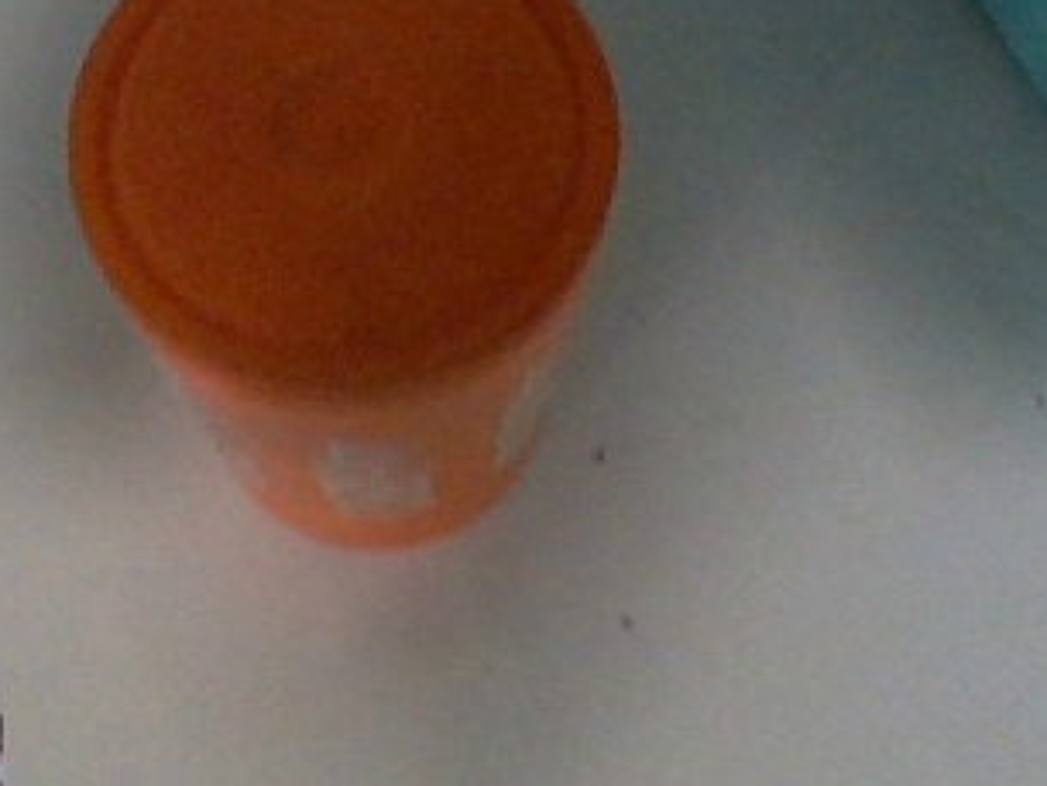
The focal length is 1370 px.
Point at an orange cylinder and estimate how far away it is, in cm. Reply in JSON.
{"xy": [344, 152], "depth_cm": 11.9}
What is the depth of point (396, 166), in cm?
11.8
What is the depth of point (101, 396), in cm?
19.2
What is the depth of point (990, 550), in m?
0.185
